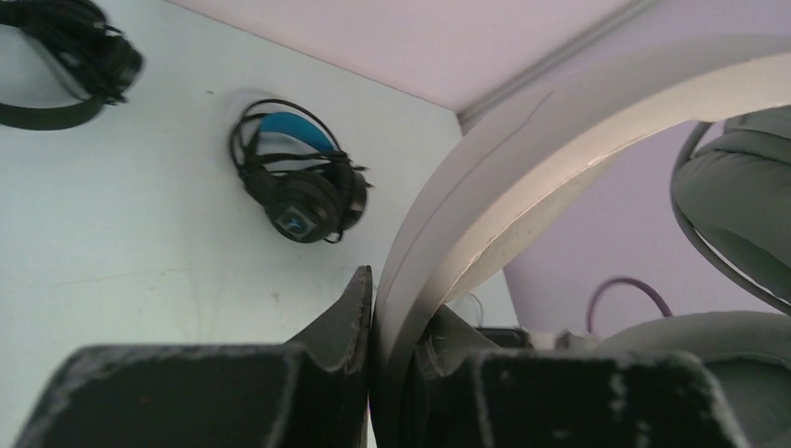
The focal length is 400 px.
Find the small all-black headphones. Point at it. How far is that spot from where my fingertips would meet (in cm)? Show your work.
Where the fingertips would meet: at (391, 272), depth ≈ 14.9 cm
Small all-black headphones: at (312, 198), depth ≈ 51.0 cm
Ahead = object depth − fingertip depth = 51.0 − 14.9 = 36.1 cm
Right of the fingertips ≈ -10.7 cm
Down from the fingertips ≈ -5.1 cm
Distance = √(ahead² + right² + down²) = √(36.1² + (-10.7)² + (-5.1)²) = 38.0 cm
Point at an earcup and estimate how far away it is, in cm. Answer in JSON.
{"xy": [737, 340], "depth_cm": 16.4}
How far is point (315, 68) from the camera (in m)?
0.738
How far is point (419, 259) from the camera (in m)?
0.087
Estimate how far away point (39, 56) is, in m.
0.429
